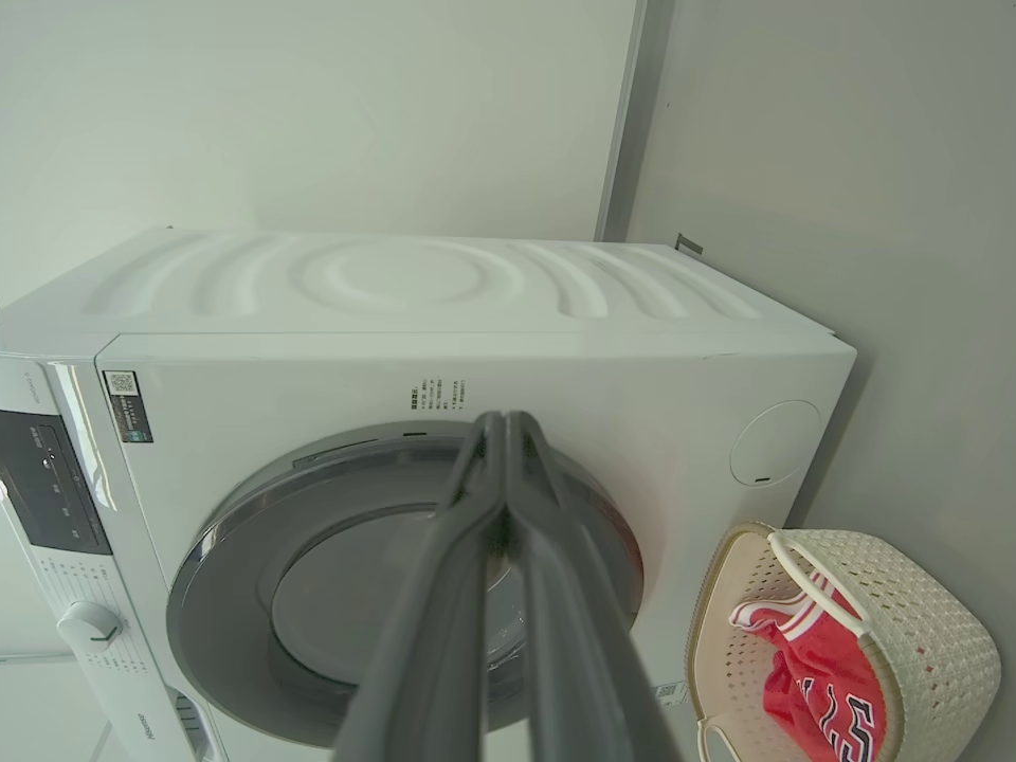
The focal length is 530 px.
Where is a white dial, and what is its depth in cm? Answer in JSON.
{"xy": [89, 626], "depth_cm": 49.4}
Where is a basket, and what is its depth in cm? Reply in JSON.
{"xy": [926, 643], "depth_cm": 37.8}
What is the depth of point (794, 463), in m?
0.517
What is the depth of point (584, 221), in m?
0.961
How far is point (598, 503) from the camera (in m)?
0.479
